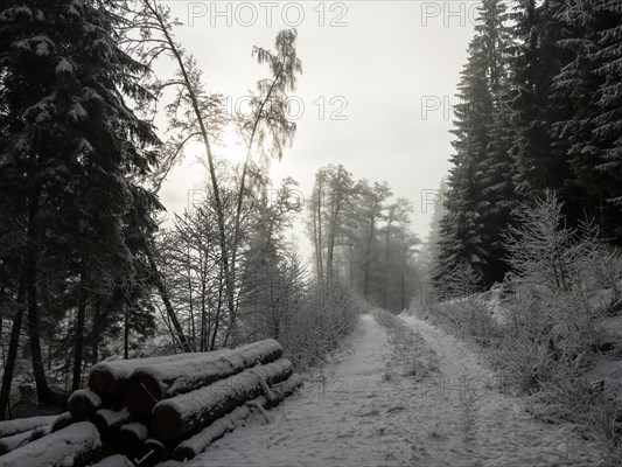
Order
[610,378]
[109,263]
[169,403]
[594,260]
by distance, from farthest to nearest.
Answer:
[109,263] → [594,260] → [610,378] → [169,403]

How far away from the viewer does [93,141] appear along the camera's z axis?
35.9 feet

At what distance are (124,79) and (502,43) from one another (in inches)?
974

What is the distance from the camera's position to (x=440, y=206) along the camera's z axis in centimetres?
5326

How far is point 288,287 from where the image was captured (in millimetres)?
12712

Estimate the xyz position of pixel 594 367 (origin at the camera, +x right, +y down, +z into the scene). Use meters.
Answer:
(5.58, 2.63, 7.58)

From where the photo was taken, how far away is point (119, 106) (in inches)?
445

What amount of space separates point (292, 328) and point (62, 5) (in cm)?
1175

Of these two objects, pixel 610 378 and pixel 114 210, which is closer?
pixel 610 378

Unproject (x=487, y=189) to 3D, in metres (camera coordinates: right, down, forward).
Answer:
(10.68, -2.65, 23.17)

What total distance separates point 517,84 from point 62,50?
1972cm

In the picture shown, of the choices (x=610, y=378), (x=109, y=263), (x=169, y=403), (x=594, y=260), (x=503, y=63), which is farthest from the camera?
(x=503, y=63)

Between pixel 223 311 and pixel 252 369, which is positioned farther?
pixel 223 311

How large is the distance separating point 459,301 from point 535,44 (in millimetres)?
13250

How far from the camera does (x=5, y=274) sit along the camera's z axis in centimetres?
980

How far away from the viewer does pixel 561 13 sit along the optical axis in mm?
17161

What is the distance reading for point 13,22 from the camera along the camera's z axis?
33.2 ft

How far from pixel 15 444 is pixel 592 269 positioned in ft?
40.5

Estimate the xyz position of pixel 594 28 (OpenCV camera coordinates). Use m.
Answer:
(11.54, -8.34, 15.66)

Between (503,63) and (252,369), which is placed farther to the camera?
(503,63)

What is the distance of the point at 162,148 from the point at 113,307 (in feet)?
20.5

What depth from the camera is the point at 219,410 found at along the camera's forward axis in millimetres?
6212

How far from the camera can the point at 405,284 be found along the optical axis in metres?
49.6
